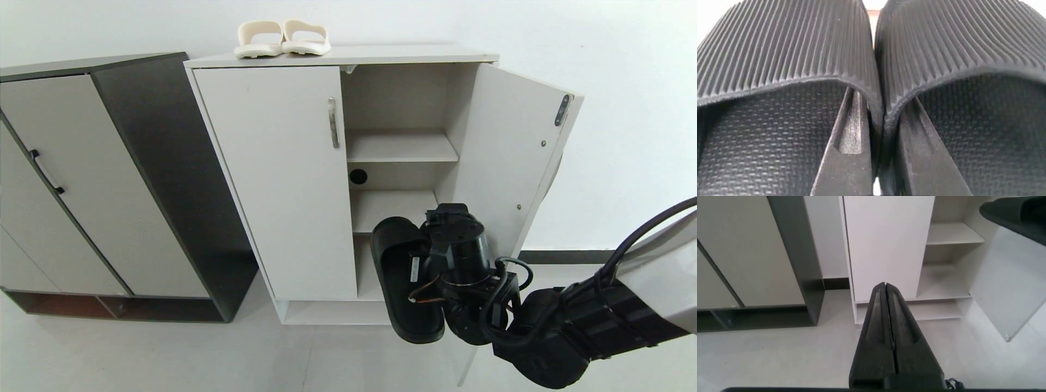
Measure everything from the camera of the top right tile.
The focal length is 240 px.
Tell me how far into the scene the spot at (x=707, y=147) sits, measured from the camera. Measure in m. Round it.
roughly 0.13 m
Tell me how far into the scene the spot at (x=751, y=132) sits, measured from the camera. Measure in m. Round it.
roughly 0.14 m
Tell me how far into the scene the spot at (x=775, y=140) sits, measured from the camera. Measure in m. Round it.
roughly 0.14 m
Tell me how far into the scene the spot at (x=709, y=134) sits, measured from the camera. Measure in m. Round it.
roughly 0.14 m
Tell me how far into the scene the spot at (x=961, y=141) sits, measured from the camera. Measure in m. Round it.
roughly 0.15 m
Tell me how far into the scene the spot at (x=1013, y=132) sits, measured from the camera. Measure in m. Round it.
roughly 0.15 m
